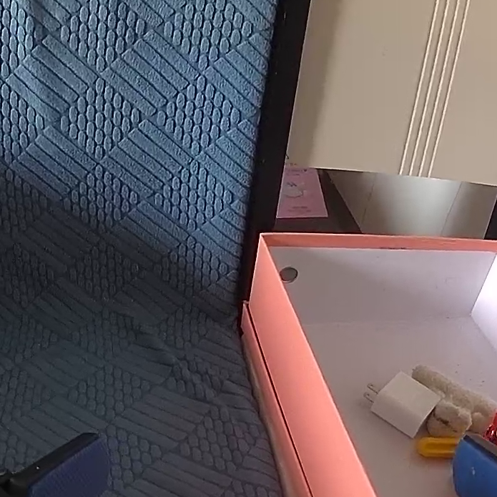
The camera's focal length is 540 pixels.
the cloth seen at (86,18) z-depth:
37.8 centimetres
width (the white plug-in charger):
5.0 centimetres
